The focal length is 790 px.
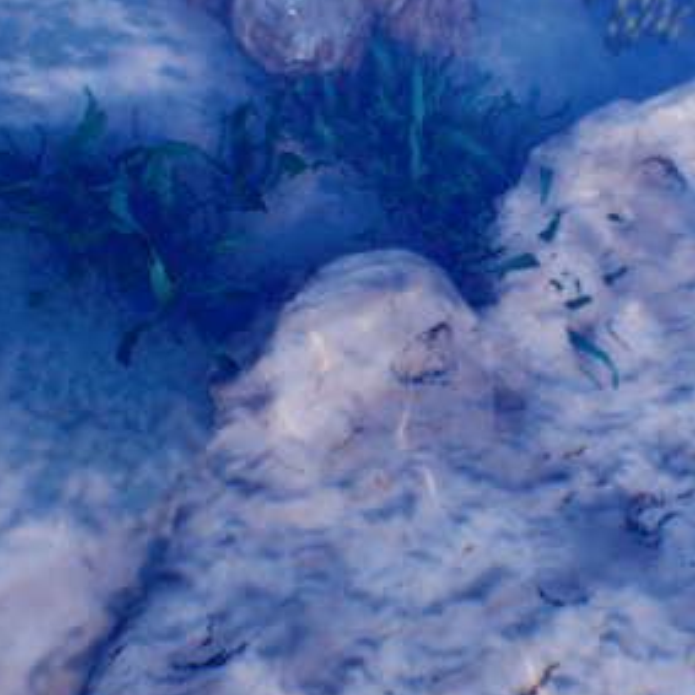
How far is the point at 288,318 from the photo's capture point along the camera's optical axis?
519cm

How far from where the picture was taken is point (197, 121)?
6378 mm

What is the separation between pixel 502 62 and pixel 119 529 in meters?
5.39

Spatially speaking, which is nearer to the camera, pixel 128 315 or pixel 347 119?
pixel 128 315

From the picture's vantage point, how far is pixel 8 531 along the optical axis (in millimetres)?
4681

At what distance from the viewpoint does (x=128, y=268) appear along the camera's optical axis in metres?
5.54

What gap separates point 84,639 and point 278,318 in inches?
83.0

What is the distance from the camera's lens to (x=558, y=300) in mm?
5937

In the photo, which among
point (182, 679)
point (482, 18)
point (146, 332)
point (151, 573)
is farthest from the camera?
point (482, 18)

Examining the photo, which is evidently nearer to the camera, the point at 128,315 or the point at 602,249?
the point at 128,315

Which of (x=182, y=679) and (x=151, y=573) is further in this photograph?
(x=151, y=573)

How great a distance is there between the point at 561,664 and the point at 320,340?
90.7 inches

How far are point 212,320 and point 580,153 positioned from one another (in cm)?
325

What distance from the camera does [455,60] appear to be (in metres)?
7.35

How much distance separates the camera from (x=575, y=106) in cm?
724

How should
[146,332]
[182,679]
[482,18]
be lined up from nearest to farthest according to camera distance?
1. [182,679]
2. [146,332]
3. [482,18]

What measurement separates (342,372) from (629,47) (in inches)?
196

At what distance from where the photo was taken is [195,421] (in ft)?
17.3

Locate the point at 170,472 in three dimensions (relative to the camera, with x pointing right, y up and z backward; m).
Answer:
(-1.05, -0.71, -5.10)

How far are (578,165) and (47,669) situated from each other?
493 centimetres

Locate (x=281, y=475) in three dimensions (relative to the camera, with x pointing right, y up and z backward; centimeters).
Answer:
(-38, -73, -510)

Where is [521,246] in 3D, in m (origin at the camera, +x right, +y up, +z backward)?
(1.36, 0.81, -5.96)

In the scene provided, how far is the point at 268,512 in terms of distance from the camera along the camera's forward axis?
5.06m
